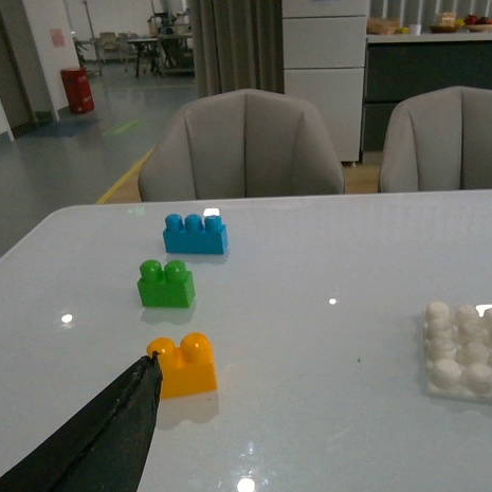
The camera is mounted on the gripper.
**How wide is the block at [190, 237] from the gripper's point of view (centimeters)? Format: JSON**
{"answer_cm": 6.1}

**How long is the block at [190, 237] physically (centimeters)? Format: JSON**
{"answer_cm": 10.1}

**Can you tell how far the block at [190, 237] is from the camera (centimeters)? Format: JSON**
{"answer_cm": 66.4}

